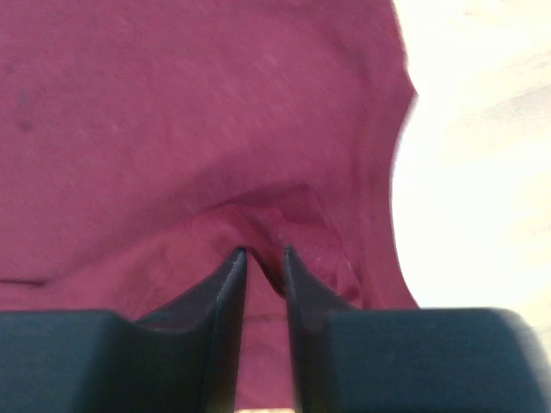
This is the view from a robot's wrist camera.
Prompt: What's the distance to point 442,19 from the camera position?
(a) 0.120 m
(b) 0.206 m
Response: b

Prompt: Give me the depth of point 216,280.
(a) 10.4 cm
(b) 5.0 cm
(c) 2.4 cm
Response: a

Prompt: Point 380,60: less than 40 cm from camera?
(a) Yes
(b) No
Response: a

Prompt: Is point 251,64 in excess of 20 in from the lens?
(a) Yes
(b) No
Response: b

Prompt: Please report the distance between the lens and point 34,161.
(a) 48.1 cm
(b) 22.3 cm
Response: b

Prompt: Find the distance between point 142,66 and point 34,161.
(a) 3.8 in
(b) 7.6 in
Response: a

